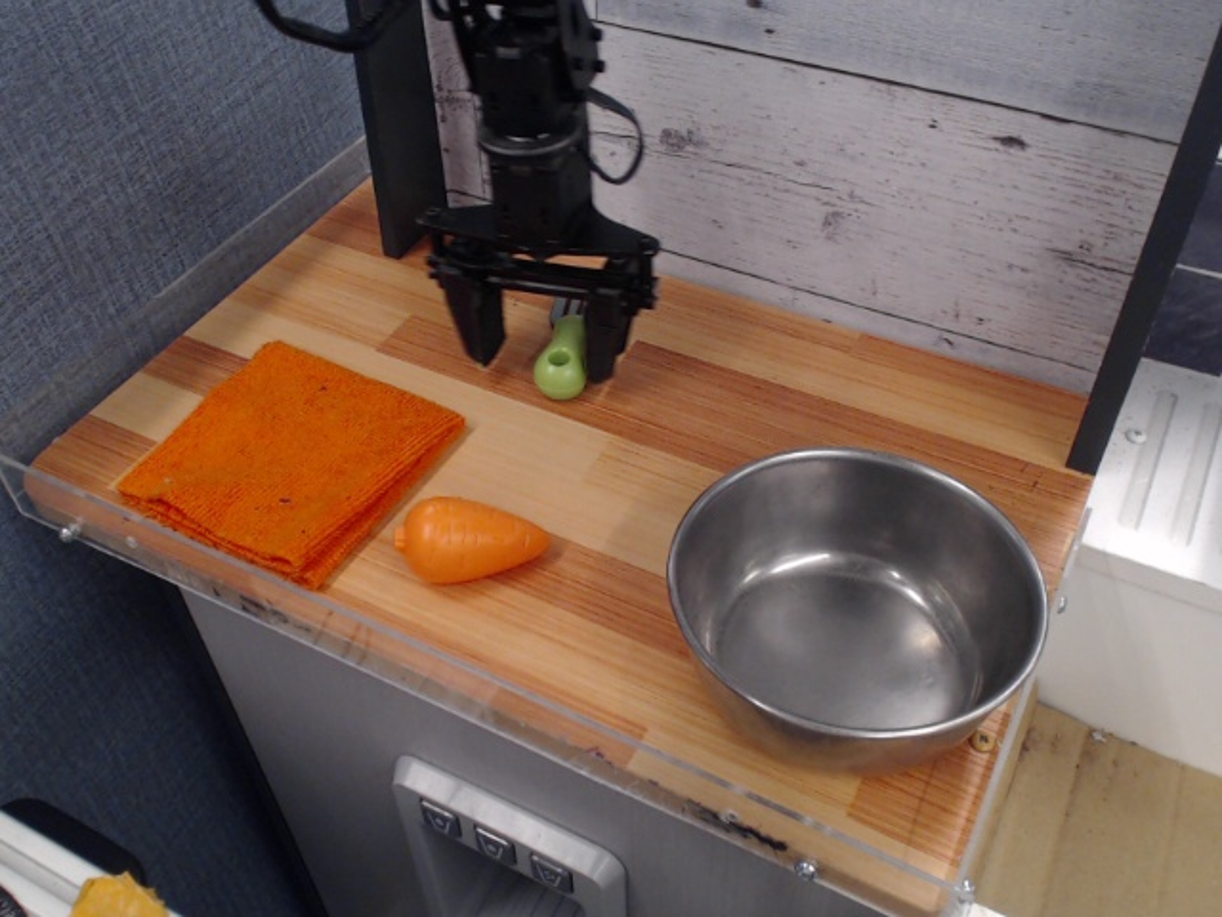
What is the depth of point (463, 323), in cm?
50.3
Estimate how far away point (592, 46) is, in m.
0.440
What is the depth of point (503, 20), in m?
0.440
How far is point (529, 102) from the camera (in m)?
0.428
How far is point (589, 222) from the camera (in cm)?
48.0
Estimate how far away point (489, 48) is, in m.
0.420
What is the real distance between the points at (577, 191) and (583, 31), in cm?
6.8
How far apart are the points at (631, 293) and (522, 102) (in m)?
0.090
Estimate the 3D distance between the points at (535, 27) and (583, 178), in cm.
6.6
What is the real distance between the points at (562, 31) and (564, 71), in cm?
2.2
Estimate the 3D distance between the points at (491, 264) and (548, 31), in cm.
10.2
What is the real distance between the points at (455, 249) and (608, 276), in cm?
6.8
